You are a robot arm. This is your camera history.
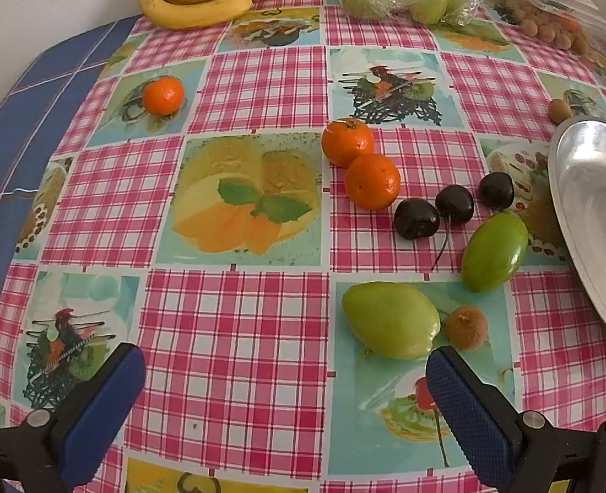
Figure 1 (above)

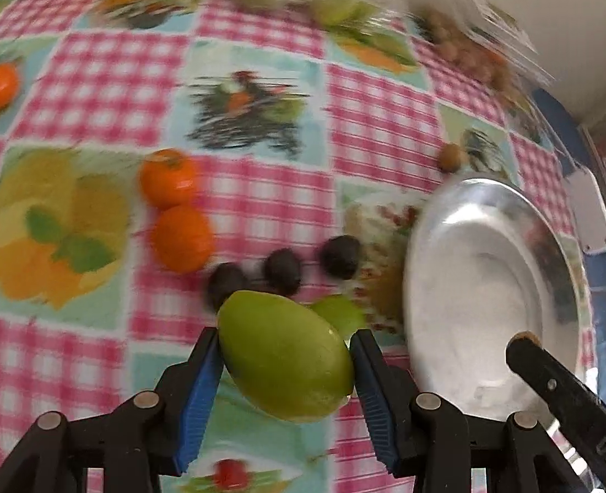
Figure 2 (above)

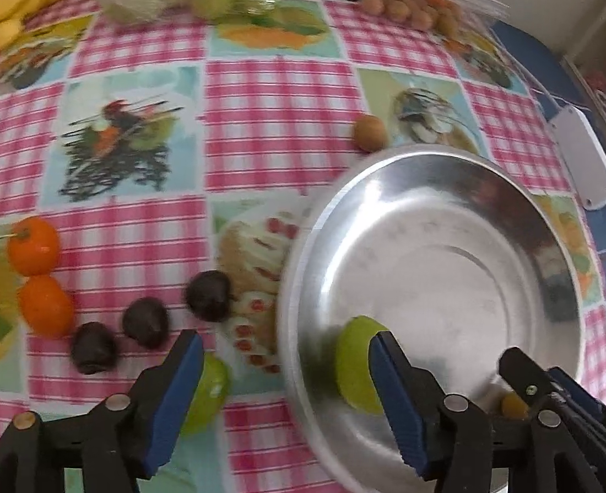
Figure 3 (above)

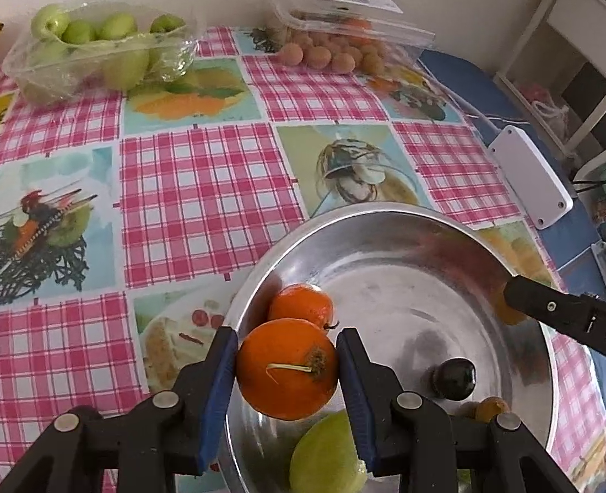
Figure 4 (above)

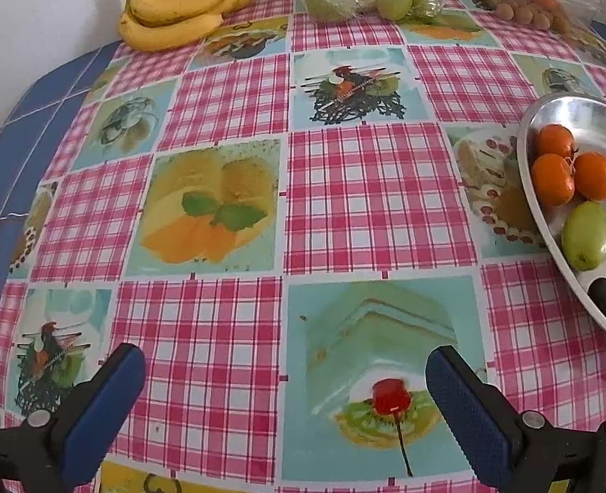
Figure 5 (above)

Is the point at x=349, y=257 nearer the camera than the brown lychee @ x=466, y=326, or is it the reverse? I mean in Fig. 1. The brown lychee @ x=466, y=326 is nearer the lens.
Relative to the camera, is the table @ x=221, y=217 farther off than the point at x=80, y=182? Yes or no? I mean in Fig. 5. no
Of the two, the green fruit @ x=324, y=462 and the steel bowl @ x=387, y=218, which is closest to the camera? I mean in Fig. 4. The green fruit, by the look of it.
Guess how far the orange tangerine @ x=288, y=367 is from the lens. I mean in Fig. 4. Maybe 3.9 inches.
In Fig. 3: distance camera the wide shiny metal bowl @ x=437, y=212 It's about 9.1 inches away.
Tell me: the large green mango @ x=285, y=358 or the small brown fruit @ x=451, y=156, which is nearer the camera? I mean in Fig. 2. Going with the large green mango.
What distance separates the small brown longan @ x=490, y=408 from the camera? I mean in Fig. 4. Estimated at 7.1 inches.
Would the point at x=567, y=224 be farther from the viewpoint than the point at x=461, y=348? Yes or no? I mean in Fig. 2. yes
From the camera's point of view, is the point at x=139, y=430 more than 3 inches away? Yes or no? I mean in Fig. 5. yes
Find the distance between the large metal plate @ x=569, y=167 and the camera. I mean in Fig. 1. Its depth is about 9.0 inches.
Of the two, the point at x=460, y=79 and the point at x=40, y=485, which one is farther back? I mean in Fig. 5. The point at x=460, y=79, I'd say.
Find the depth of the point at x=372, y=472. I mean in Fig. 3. Estimated at 5.9 inches.
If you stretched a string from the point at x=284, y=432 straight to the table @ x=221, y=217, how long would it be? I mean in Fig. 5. roughly 5.9 inches
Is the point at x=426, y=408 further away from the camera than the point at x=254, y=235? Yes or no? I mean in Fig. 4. no
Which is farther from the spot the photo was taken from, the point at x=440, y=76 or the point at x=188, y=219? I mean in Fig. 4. The point at x=440, y=76 is further away.
